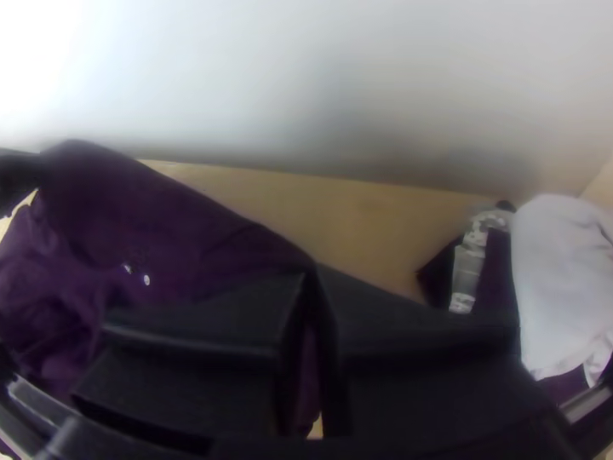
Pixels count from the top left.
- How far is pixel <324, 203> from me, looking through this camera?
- 0.362 m
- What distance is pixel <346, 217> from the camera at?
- 0.352 m
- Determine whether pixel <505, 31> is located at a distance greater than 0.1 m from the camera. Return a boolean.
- true
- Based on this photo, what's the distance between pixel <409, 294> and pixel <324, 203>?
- 0.151 m
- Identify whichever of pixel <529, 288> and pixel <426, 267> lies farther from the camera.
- pixel <426, 267>
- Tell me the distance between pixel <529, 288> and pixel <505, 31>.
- 0.328 m
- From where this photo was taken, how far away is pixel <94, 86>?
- 0.377 m
